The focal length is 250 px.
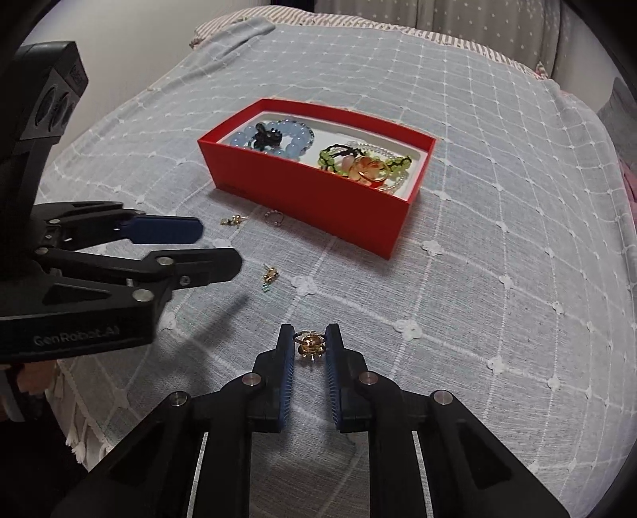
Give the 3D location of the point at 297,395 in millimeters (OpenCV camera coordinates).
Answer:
(-7, 69, 121)

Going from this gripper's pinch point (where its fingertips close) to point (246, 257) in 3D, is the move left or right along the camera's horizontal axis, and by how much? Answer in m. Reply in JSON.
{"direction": "left", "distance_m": 0.048}

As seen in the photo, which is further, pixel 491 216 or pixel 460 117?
pixel 460 117

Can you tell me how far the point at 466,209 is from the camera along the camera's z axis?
19.4 cm

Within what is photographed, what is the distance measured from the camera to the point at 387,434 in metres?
0.052

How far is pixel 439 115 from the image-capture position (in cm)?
32.0

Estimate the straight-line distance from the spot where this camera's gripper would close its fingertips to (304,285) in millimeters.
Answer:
41

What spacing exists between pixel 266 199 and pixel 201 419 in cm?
16.8

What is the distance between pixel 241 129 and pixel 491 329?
272 mm

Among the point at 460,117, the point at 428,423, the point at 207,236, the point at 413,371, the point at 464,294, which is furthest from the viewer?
the point at 460,117

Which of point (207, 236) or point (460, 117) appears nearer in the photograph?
point (207, 236)

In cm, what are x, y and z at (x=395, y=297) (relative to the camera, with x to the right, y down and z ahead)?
(5.5, 1.9, 15.1)

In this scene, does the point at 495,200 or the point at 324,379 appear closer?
the point at 324,379

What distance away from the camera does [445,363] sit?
0.124 metres

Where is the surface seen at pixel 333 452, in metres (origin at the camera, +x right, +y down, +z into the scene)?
(0.012, 0.097, 0.102)

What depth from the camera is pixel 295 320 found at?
14.8cm

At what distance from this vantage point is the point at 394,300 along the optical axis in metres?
0.150

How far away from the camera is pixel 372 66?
47.3 centimetres

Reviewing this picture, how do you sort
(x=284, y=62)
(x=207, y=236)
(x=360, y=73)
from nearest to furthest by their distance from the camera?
(x=207, y=236), (x=360, y=73), (x=284, y=62)

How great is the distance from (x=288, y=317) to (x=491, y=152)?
36.6 cm

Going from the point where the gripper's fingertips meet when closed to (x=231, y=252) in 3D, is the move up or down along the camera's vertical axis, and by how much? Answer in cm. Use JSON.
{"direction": "up", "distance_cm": 4.5}

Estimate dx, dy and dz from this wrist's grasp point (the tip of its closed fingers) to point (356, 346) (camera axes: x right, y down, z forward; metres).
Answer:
(0.025, 0.009, 0.006)

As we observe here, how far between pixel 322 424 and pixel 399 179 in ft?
0.535

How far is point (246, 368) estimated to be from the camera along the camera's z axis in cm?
13.1

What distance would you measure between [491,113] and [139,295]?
652mm

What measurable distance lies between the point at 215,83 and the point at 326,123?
0.495 metres

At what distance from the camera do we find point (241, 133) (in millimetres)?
196
